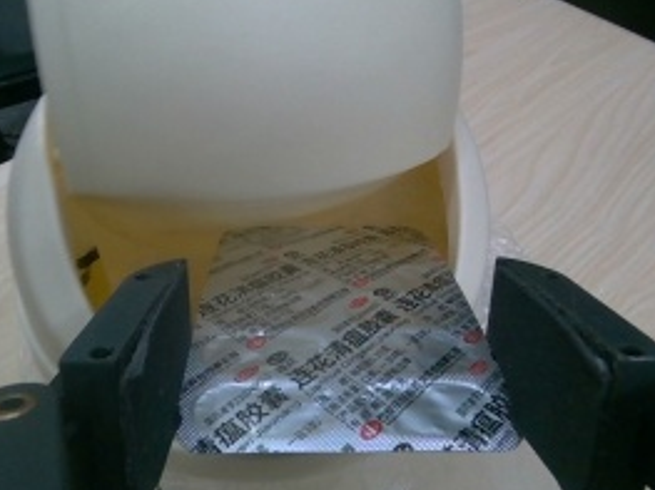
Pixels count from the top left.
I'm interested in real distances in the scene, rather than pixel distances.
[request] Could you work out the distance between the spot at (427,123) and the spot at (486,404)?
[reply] 6.3cm.
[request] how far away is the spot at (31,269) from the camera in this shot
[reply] 11.2cm.
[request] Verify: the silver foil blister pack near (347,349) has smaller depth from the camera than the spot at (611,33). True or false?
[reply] True.
